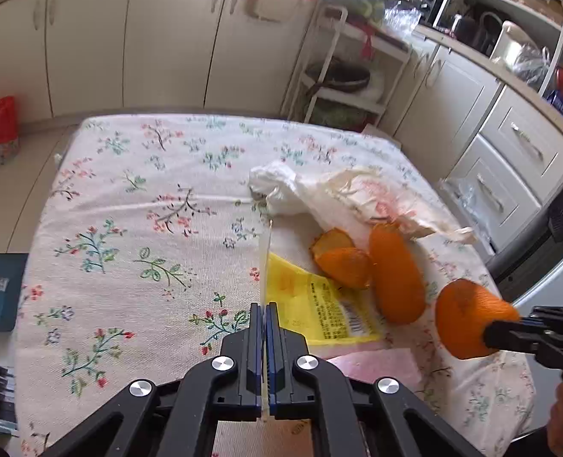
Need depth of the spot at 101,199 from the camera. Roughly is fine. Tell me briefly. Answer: Somewhere near 178 mm.
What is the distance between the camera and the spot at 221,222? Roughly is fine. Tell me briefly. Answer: 205 mm, roughly.
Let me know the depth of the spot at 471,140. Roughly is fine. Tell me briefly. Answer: Around 687 mm.
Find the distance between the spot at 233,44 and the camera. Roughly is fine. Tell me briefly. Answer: Estimated at 868 mm.
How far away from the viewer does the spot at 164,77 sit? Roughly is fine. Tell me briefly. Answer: About 890 mm from the camera.
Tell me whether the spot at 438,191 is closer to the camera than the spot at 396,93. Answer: yes
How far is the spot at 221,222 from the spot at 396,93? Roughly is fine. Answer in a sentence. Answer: My estimate is 1115 mm.
